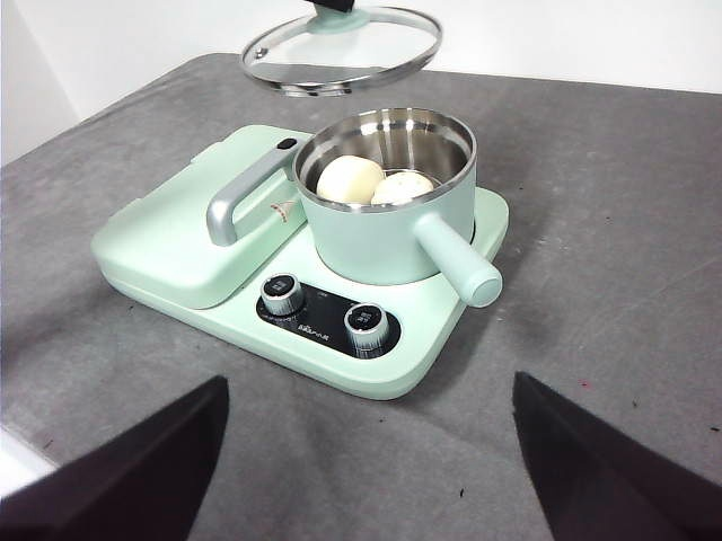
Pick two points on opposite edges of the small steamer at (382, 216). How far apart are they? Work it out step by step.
True size ≈ 14.0 cm
Opposite edges: (310, 229), (473, 200)
Apparent size = √((473 - 310)² + (229 - 200)²) = 166 px
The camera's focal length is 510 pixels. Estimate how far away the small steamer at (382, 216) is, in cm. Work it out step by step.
Distance = focal length × true size / apparent size = 510 × 14.0 / 166 = 43.0 cm
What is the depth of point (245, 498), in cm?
37.4
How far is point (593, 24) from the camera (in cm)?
71.1
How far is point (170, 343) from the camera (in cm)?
49.8
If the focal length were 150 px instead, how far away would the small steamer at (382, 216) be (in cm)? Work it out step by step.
Distance = focal length × true size / apparent size = 150 × 14.0 / 166 = 12.7 cm
